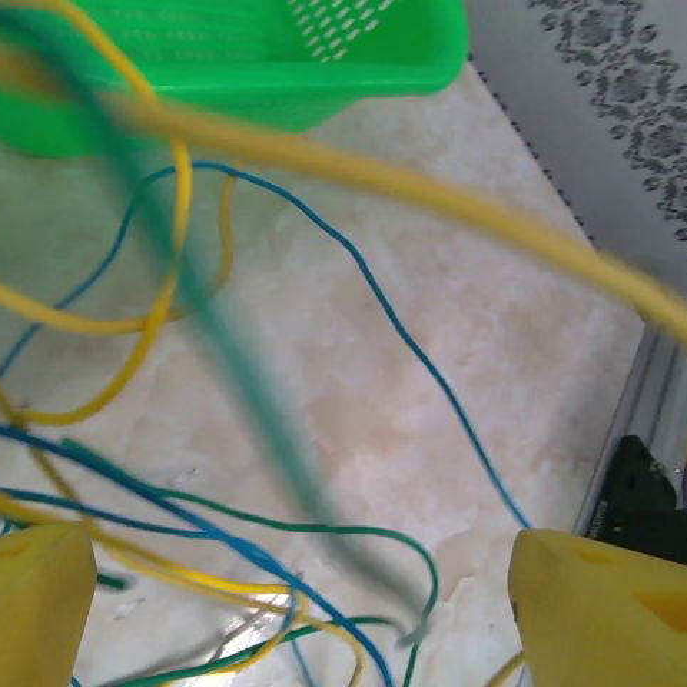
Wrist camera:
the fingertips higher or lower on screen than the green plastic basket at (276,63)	Lower.
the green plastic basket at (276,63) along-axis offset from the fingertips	0.156 meters.
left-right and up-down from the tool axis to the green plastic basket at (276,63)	Left by 0.010 meters, then up by 0.075 meters.
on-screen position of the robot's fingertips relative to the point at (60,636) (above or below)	Above.
